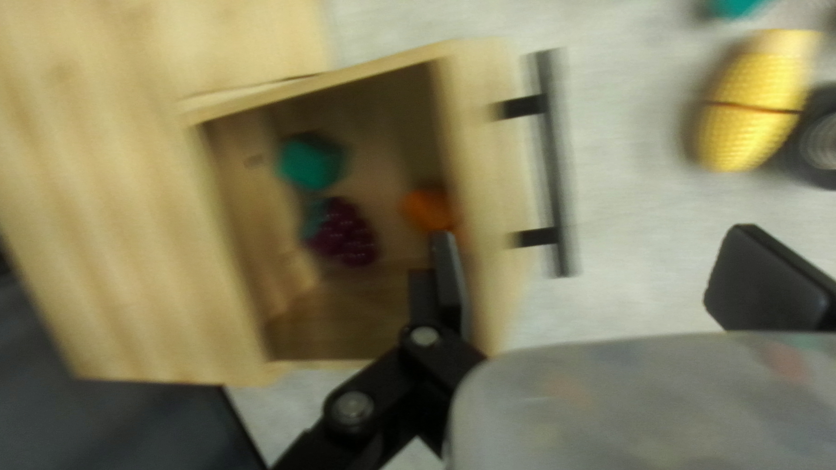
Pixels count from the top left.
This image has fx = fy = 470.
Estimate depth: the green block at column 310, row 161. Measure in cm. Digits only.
34.6
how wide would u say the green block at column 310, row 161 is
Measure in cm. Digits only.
4.9
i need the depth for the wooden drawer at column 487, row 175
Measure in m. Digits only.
0.219
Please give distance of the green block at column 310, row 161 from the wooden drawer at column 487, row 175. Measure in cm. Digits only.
17.0
